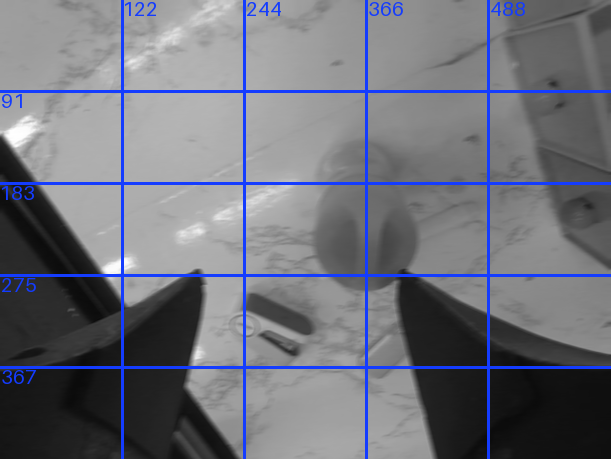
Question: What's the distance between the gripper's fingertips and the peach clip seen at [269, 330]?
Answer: 153 mm

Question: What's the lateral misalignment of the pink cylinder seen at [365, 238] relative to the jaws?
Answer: Right: 24 mm

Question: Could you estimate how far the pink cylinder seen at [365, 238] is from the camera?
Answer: 135 mm

